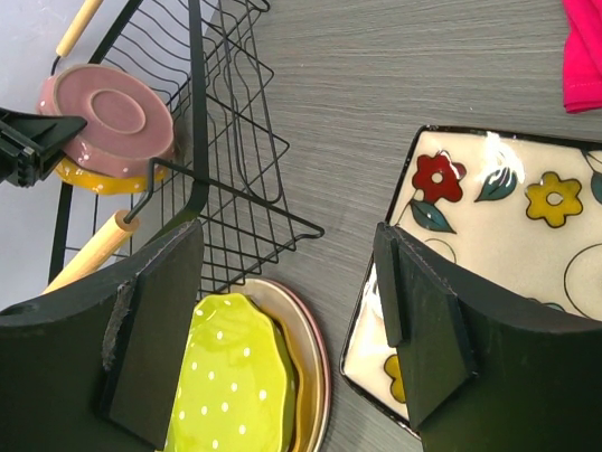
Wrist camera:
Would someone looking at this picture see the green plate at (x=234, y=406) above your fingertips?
no

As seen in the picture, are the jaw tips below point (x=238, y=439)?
no

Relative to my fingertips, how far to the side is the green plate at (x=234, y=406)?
left by 2.2 inches

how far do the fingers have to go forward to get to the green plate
0.6 inches

